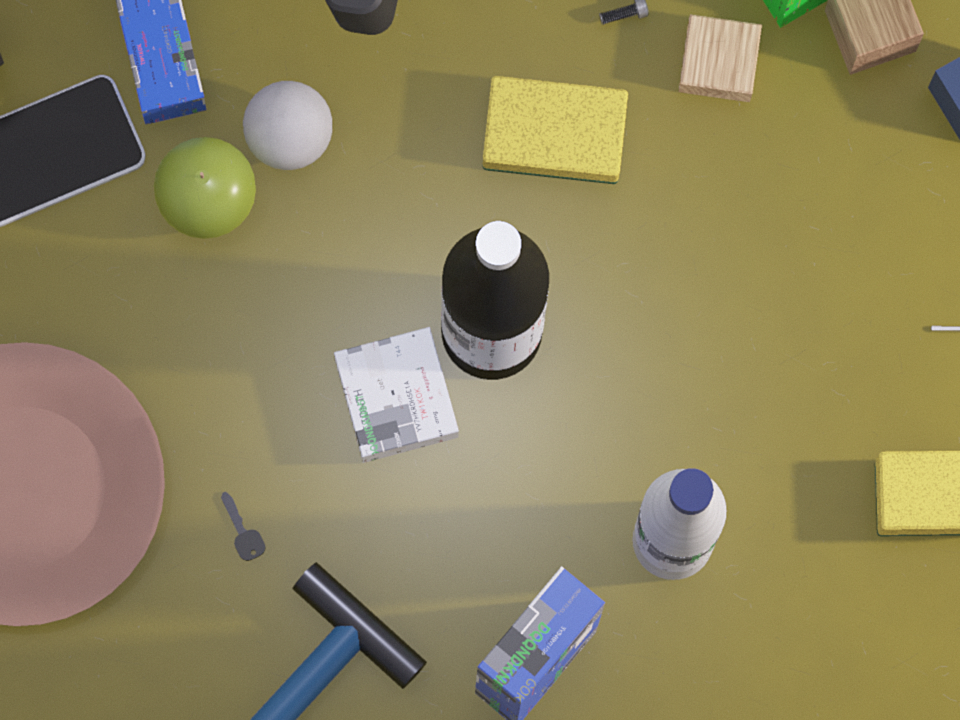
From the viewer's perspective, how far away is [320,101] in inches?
125.49

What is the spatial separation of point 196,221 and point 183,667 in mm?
329

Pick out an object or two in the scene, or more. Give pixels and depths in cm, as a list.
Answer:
- box (538, 646): 299.6 cm
- sponge (555, 130): 320.6 cm

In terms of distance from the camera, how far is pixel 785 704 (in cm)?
315.7

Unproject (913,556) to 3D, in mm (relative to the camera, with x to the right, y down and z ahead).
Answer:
(321, 146, 3179)

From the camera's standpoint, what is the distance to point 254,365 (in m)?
3.200

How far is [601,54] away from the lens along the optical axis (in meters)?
3.249

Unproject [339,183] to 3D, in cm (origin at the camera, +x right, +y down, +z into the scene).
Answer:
(-10.6, -13.3, 322.8)

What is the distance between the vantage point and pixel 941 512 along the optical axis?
314.8 cm

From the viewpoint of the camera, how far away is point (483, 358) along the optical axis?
3.121m

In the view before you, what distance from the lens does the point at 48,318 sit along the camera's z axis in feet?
10.516

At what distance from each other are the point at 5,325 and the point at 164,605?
0.243m

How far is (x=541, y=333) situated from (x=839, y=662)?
0.328 metres

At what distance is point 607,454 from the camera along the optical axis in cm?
319.1

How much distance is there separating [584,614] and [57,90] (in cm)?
59.7

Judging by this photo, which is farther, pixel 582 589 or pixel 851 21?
pixel 851 21

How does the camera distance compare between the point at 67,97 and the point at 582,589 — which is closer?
the point at 582,589
